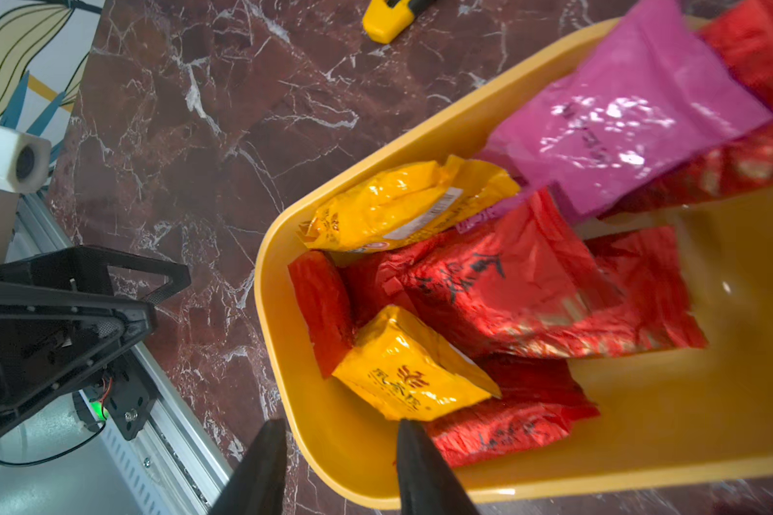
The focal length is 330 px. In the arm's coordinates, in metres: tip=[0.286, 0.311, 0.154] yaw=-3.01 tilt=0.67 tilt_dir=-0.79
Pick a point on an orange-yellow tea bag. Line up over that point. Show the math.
Orange-yellow tea bag: pixel (403, 368)
Spot straight below the gripper: (402, 370)
Error right in the image ≈ 0.000 m
Error up in the image ≈ 0.001 m
Image right, in the arm's axes = (cos(yaw), sin(yaw)) = (cos(-3.01), sin(-3.01)) = (-0.991, -0.131)
Image up, in the arm's axes = (-sin(yaw), cos(yaw)) = (0.131, -0.991)
Move = error right × image right + error up × image up = 0.000 × (-0.991, -0.131) + 0.001 × (0.131, -0.991) = (0.000, -0.001) m
Target = tip + move = (0.286, 0.311) + (0.000, -0.001) = (0.286, 0.310) m
Length of the move = √(0.000² + (-0.001)²) = 0.001 m
Already lined up (within 0.02 m)? 0.001 < 0.02, so yes
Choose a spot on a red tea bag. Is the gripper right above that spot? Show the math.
Red tea bag: pixel (323, 300)
Spot straight below the gripper: (402, 370)
Error right in the image ≈ -0.038 m
Error up in the image ≈ 0.030 m
Image right, in the arm's axes = (cos(yaw), sin(yaw)) = (cos(-3.01), sin(-3.01)) = (-0.991, -0.131)
Image up, in the arm's axes = (-sin(yaw), cos(yaw)) = (0.131, -0.991)
Move = error right × image right + error up × image up = -0.038 × (-0.991, -0.131) + 0.030 × (0.131, -0.991) = (0.042, -0.025) m
Target = tip + move = (0.286, 0.311) + (0.042, -0.025) = (0.328, 0.286) m
Length of the move = √(0.042² + (-0.025)²) = 0.049 m
Lined up (within 0.02 m)? 0.049 ≥ 0.02, so no
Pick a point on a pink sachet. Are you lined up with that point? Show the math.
Pink sachet: pixel (650, 102)
Spot straight below the gripper: (402, 370)
Error right in the image ≈ 0.091 m
Error up in the image ≈ 0.101 m
Image right, in the arm's axes = (cos(yaw), sin(yaw)) = (cos(-3.01), sin(-3.01)) = (-0.991, -0.131)
Image up, in the arm's axes = (-sin(yaw), cos(yaw)) = (0.131, -0.991)
Move = error right × image right + error up × image up = 0.091 × (-0.991, -0.131) + 0.101 × (0.131, -0.991) = (-0.077, -0.112) m
Target = tip + move = (0.286, 0.311) + (-0.077, -0.112) = (0.209, 0.199) m
Length of the move = √((-0.077)² + (-0.112)²) = 0.136 m
Lined up (within 0.02 m)? 0.136 ≥ 0.02, so no
